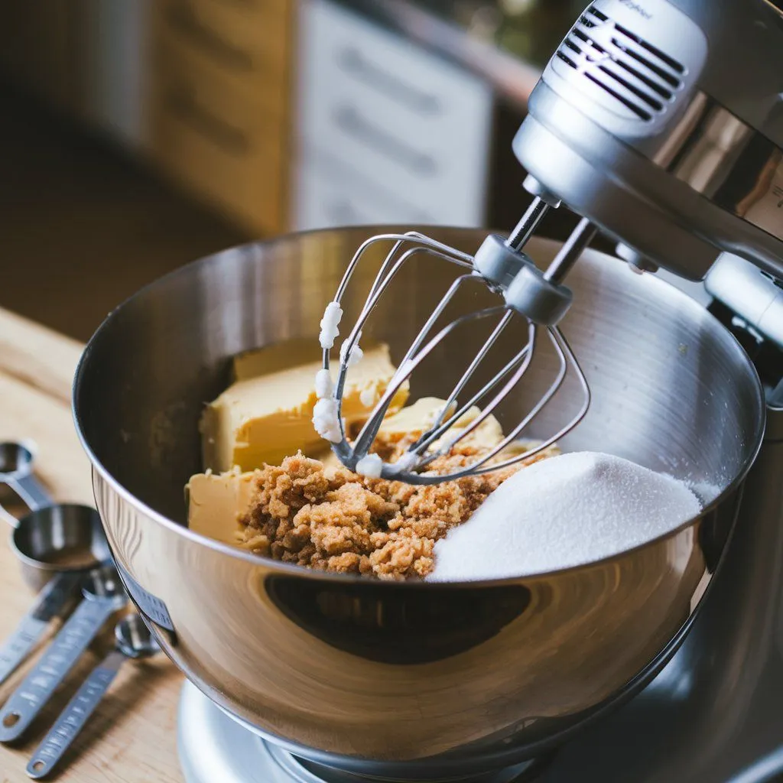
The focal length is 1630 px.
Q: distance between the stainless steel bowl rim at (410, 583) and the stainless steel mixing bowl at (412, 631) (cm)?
Just about 2.3 cm.

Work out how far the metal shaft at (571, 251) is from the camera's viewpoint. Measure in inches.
Around 18.8 in.

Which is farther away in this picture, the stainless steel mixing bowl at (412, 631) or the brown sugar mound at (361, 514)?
The more distant is the brown sugar mound.

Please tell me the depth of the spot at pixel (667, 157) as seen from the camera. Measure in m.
Roughly 0.457 m from the viewpoint.

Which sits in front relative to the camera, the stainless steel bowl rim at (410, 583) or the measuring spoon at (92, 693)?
Closer: the stainless steel bowl rim

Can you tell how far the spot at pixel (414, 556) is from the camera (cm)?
I'd say 54.2 cm.

